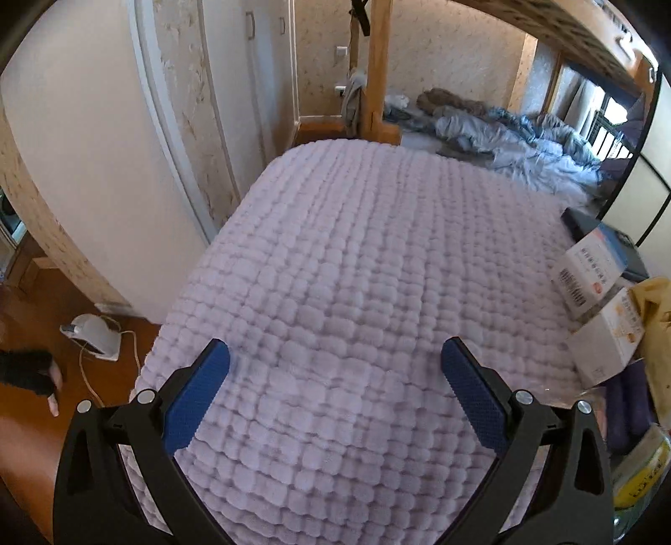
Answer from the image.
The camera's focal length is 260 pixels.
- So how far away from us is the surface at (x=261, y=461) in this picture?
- Somewhere near 83 millimetres.
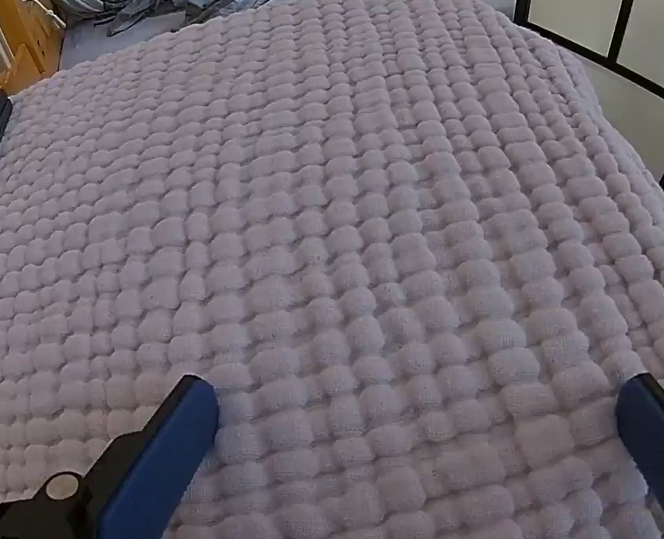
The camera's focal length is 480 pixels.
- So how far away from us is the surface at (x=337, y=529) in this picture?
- Somewhere near 102 millimetres.
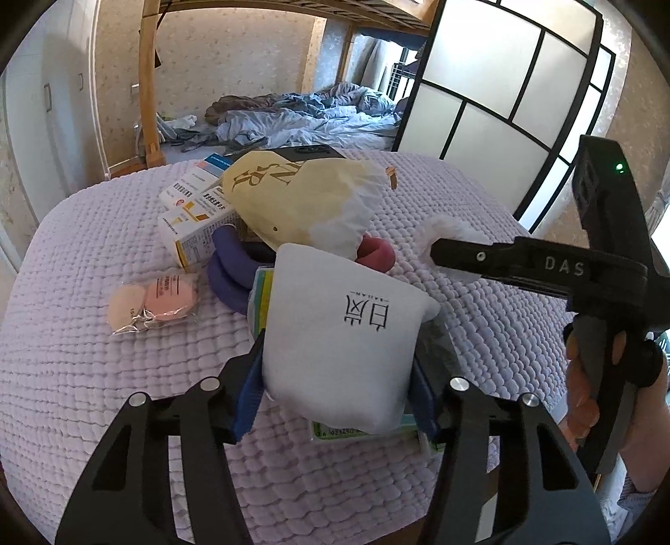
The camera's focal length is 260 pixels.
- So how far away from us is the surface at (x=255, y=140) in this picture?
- Somewhere near 1079 millimetres.
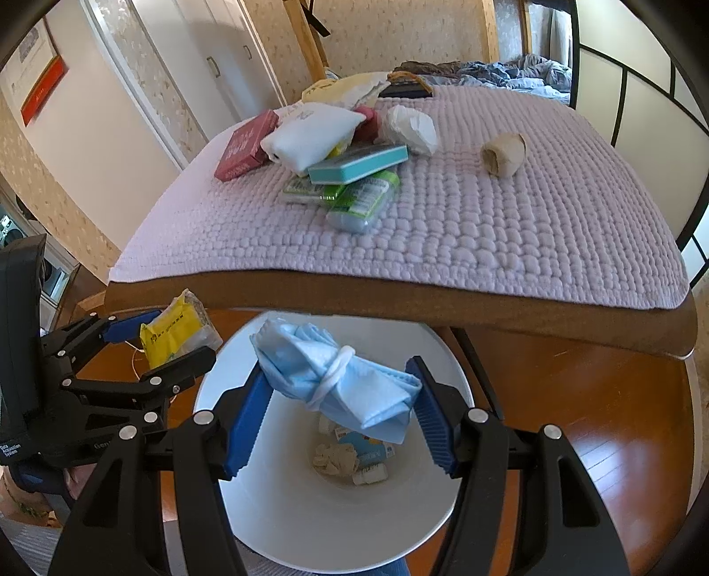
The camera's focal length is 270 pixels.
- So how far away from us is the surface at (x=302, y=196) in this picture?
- Somewhere near 250 millimetres.
